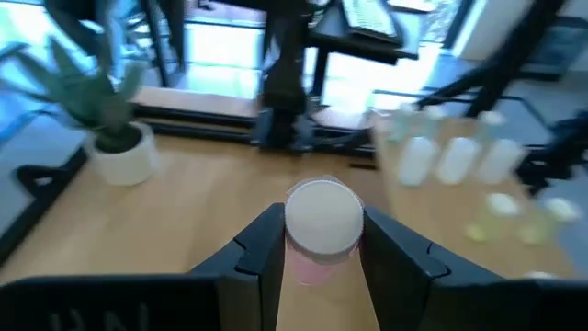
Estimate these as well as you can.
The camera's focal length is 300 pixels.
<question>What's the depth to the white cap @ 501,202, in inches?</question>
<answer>12.0</answer>
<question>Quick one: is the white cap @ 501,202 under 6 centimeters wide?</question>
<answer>Yes</answer>
